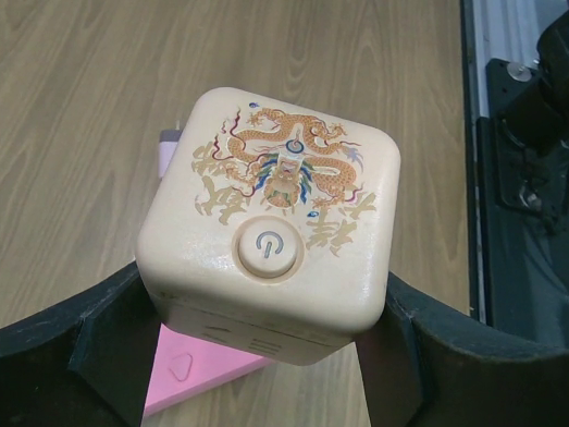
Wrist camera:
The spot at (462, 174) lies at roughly 43 cm from the camera.
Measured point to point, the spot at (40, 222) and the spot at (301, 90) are 27 cm apart.
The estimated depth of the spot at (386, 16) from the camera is 51 cm.
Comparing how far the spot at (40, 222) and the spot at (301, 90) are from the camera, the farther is the spot at (301, 90).
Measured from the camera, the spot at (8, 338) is 8 cm away.
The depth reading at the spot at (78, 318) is 9 cm.
